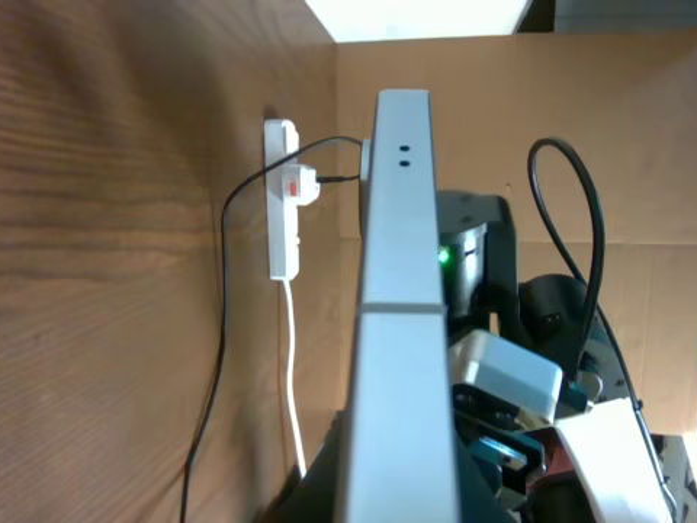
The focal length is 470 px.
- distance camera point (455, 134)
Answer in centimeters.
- 95.4 centimeters.
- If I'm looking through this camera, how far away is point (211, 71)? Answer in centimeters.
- 46.1 centimeters.
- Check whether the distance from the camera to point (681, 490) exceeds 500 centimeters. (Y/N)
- N.
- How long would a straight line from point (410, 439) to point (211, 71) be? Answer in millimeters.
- 470 millimeters.
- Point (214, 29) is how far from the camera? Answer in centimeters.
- 46.6 centimeters.
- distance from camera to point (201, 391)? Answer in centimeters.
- 45.9 centimeters.
